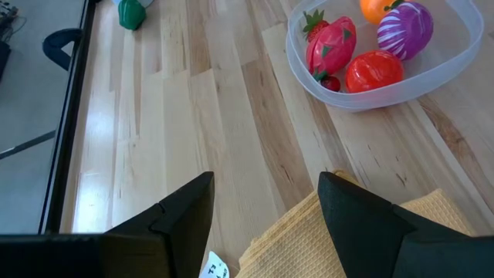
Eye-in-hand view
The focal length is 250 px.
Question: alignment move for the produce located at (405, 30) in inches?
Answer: 5.7 inches right, 3.0 inches up

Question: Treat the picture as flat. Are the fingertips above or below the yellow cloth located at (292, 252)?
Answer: above

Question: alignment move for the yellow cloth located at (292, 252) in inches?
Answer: 1.1 inches right, 4.2 inches down

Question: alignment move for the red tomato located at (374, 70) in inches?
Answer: 4.6 inches right, 1.5 inches up

